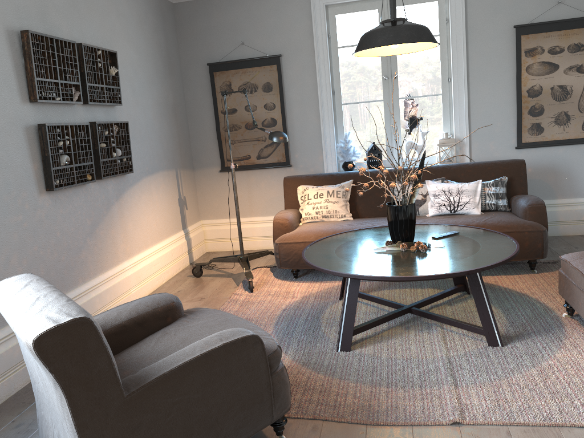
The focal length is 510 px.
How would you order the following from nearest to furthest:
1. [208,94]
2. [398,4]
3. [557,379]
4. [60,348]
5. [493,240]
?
[60,348] → [557,379] → [493,240] → [398,4] → [208,94]

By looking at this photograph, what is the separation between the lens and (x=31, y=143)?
3049 millimetres

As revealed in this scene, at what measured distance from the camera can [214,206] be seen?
557 centimetres

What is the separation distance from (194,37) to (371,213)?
261cm

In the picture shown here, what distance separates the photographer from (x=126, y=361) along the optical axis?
6.92 ft

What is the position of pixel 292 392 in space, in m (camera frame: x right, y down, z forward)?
(0.00, 0.86, 2.46)

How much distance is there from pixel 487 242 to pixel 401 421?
136 cm

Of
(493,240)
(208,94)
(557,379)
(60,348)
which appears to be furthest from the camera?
(208,94)

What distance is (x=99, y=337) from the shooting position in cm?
152

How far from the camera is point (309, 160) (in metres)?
5.28

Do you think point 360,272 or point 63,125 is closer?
point 360,272

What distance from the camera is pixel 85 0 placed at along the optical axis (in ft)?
12.1

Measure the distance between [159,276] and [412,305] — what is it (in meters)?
2.33

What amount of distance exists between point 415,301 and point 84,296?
227 centimetres

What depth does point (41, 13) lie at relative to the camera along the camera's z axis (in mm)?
3204

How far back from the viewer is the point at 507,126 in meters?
4.87

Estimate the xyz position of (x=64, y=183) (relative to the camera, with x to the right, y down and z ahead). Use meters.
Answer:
(-1.47, -0.21, 3.27)

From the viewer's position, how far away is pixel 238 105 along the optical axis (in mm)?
5269

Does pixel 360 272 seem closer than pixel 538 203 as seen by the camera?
Yes

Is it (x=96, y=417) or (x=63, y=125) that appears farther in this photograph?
(x=63, y=125)

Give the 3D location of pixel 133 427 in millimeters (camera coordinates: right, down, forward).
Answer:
(-501, 671, 1602)

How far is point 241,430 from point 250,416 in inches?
2.3

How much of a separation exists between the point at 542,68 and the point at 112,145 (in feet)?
12.7
